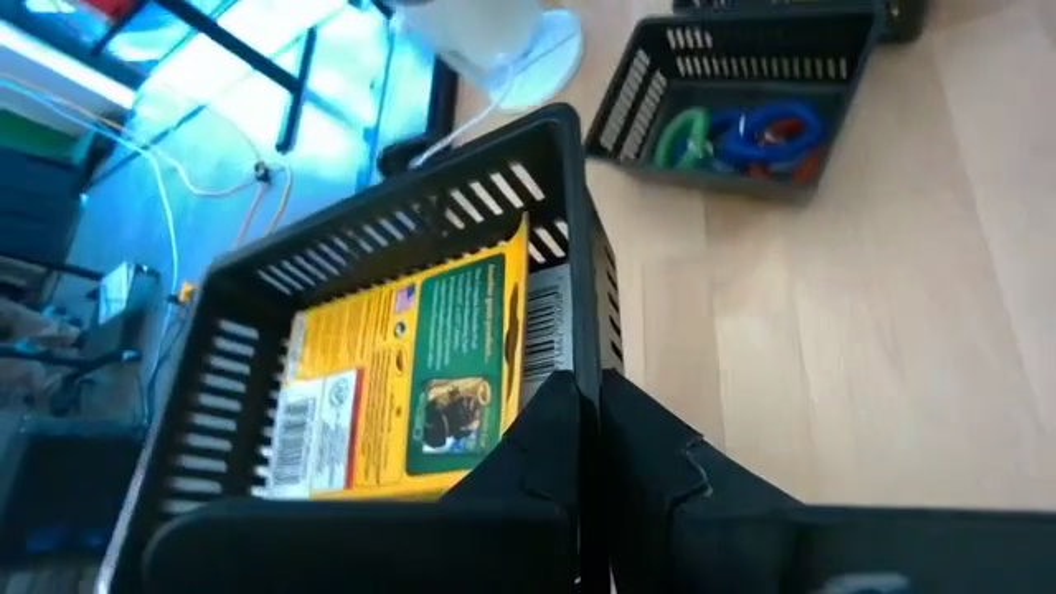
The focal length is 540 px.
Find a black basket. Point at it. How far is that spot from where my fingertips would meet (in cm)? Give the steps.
Where the fingertips would meet: pixel (582, 395), depth ≈ 11.0 cm
Black basket: pixel (753, 56), depth ≈ 34.8 cm
Forward = object depth - fingertip depth = 34.8 - 11.0 = 23.8 cm
Right of the fingertips ≈ 13.5 cm
Down from the fingertips ≈ -18.0 cm
Distance = sqrt(forward^2 + right^2 + down^2) = sqrt(23.8^2 + 13.5^2 + (-18.0)^2) = 32.8 cm
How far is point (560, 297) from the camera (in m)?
0.16
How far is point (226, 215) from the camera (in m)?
2.81
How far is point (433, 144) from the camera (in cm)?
51.9
